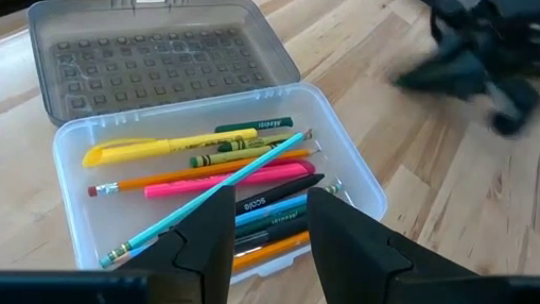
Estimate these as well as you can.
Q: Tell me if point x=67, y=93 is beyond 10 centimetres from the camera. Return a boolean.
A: true
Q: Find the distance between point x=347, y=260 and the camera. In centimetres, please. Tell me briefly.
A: In this image, the depth of point x=347, y=260 is roughly 7.9 centimetres.
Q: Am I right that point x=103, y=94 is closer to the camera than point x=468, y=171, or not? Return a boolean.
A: true
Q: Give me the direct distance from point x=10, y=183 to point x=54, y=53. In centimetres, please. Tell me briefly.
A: The 3D distance between point x=10, y=183 and point x=54, y=53 comes to 12.6 centimetres.
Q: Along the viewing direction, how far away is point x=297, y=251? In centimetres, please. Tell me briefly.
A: Point x=297, y=251 appears at a camera distance of 26.7 centimetres.
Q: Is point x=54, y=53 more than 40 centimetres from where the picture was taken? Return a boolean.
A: false
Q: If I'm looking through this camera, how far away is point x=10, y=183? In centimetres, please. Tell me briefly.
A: Looking through the camera, point x=10, y=183 is about 22.5 centimetres away.
